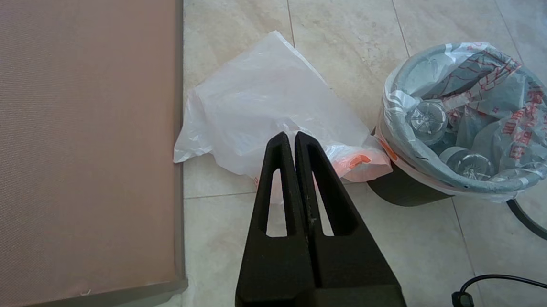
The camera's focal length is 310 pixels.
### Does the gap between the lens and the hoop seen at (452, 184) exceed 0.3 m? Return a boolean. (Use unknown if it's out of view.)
unknown

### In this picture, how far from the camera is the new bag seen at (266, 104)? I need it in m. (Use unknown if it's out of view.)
It's 0.531 m away.

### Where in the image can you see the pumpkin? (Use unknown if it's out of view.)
unknown

